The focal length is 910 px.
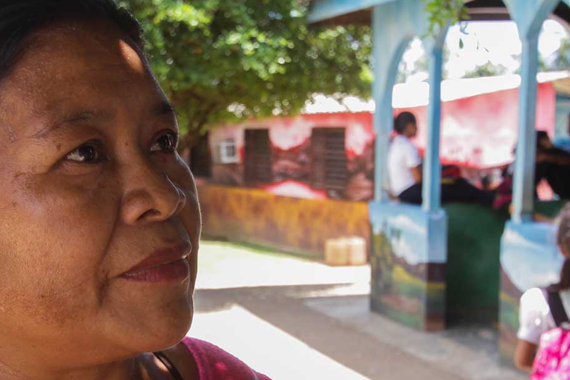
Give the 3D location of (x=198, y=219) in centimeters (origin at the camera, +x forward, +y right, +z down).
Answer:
(140, -13, 5)

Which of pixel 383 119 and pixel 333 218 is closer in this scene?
pixel 383 119

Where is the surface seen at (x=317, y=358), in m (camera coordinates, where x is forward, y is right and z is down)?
(7.82, 0.28, 1.47)

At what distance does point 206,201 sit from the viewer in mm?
18559

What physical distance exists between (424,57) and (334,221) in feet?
20.8

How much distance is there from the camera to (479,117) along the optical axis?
1361 cm

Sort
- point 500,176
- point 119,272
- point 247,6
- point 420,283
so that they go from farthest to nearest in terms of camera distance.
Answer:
point 500,176 → point 247,6 → point 420,283 → point 119,272

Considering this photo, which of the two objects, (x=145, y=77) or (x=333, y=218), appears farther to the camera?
(x=333, y=218)

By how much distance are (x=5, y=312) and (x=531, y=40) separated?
6.68 metres

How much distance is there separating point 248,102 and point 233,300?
2.70m

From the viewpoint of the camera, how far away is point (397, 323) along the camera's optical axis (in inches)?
360

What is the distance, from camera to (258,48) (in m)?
10.1

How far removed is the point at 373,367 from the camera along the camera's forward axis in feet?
24.4

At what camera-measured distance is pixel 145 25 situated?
372 inches

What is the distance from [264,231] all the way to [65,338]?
1550 cm

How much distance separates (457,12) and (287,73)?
23.8 ft

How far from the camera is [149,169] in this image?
1266 mm

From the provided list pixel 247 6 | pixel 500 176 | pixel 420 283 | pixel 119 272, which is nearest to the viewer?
pixel 119 272

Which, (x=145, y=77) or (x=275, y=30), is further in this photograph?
(x=275, y=30)

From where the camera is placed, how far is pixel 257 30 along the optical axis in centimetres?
1043

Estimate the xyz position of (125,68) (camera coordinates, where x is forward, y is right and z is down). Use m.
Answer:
(1.31, -0.23, -0.17)

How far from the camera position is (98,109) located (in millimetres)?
1246

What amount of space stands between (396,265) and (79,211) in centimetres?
812
